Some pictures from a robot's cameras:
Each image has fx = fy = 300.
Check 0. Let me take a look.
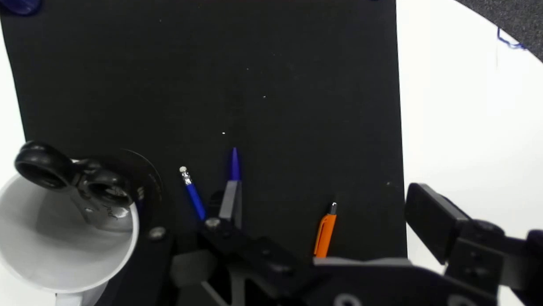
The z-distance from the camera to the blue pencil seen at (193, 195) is 11.6 inches.
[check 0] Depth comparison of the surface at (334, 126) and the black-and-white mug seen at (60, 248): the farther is the surface at (334, 126).
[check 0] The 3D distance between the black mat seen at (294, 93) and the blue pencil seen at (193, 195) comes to 5.7 inches.
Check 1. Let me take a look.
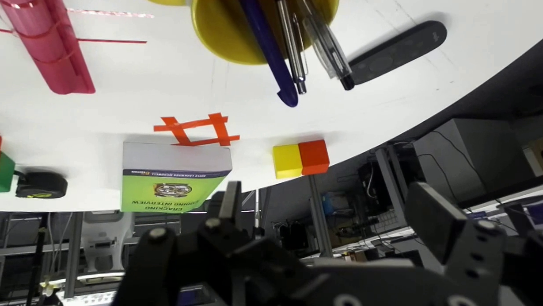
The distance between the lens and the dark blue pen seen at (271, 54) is 7.7 inches.
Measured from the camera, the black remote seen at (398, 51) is 13.9 inches away.
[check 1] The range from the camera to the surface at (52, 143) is 17.2 inches.
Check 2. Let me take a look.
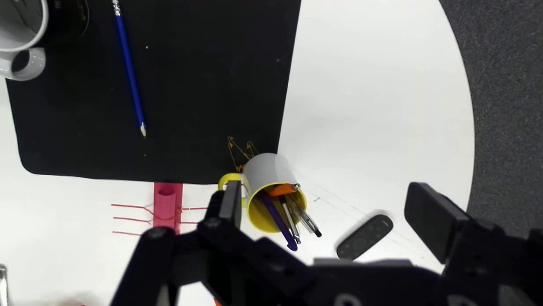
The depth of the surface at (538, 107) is 54.5 inches.
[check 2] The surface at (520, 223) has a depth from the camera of 64.7 inches.
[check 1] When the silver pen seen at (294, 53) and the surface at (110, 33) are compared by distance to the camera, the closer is the silver pen seen at (294, 53).
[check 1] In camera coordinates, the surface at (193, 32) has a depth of 11.5 inches.
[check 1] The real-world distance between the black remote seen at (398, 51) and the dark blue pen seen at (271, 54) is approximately 8.8 inches.
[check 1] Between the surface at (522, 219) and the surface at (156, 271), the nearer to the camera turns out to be the surface at (156, 271).
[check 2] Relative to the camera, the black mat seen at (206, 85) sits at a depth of 16.6 inches.
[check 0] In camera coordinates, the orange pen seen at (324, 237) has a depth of 12.7 inches.
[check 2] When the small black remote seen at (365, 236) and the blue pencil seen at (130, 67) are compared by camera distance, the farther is the small black remote.
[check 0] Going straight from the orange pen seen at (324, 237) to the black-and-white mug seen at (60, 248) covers 9.3 inches.
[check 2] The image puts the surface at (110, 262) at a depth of 20.2 inches.
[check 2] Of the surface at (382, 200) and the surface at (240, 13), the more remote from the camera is the surface at (382, 200).
